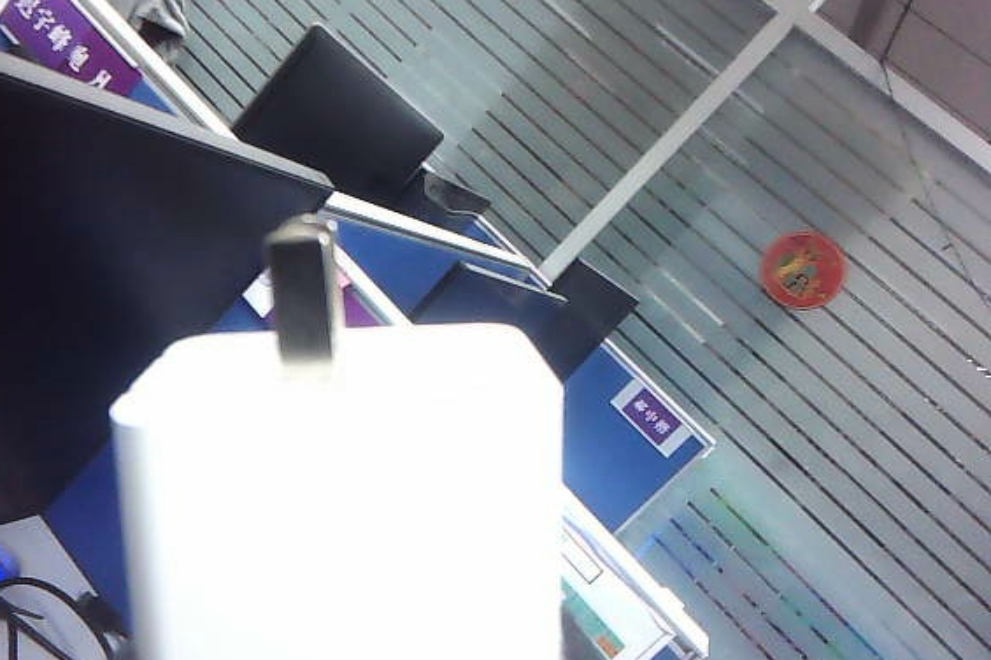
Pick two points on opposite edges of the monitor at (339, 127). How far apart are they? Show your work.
Real size ≈ 28.0 cm
Opposite edges: (273, 76), (407, 181)
Size in the image = √((407 - 273)² + (181 - 76)²) = 170 px
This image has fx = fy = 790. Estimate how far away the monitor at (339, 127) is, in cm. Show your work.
Distance from the camera = focal length × real size / size in the image = 790 × 28.0 / 170 = 130.1 cm
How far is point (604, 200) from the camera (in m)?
1.74
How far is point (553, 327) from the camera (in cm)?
151.0
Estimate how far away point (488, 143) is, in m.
1.85
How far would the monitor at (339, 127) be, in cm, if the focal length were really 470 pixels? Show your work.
Distance from the camera = focal length × real size / size in the image = 470 × 28.0 / 170 = 77.4 cm
